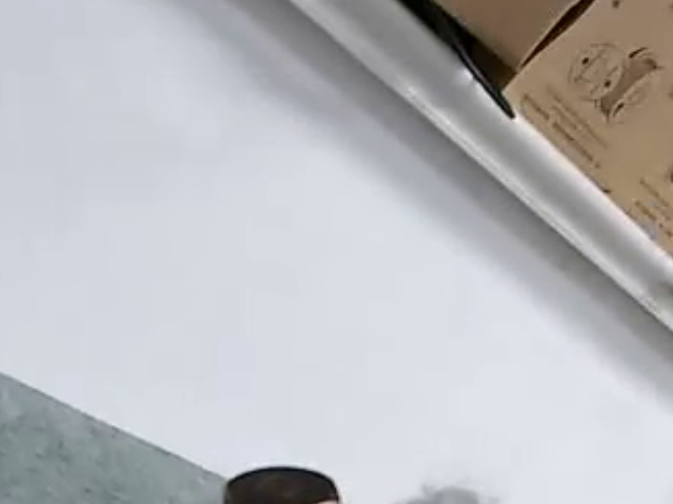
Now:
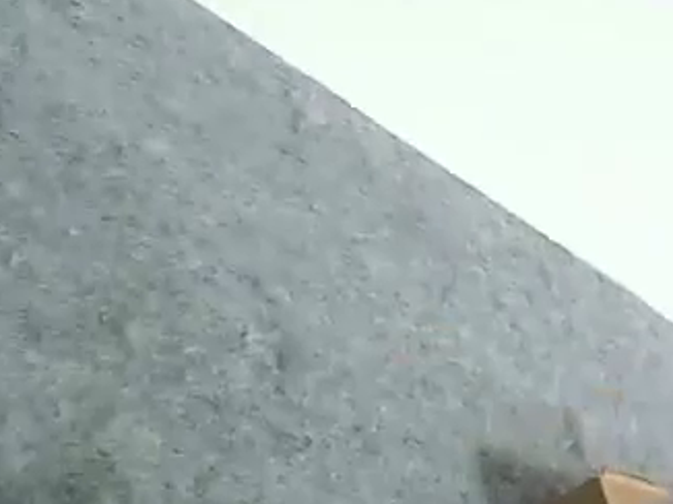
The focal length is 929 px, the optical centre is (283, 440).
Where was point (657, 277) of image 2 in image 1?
out of view
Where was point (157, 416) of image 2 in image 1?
out of view
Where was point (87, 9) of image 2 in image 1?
out of view
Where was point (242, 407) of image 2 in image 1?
out of view
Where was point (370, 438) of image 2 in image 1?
out of view
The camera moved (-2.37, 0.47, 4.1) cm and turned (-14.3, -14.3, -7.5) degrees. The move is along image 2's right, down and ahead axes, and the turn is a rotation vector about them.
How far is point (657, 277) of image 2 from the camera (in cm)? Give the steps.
In image 1: out of view, so can't triangulate
Depth ≈ 54.4 cm
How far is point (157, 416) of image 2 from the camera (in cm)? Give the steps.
In image 1: out of view, so can't triangulate
Depth ≈ 27.2 cm
